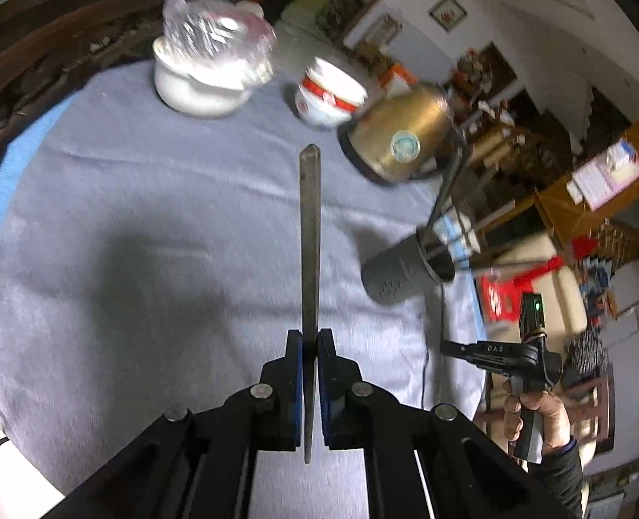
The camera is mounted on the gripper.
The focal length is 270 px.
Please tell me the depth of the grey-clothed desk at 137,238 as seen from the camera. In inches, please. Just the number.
8.4
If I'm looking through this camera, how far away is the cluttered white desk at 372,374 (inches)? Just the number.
No cluttered white desk visible.
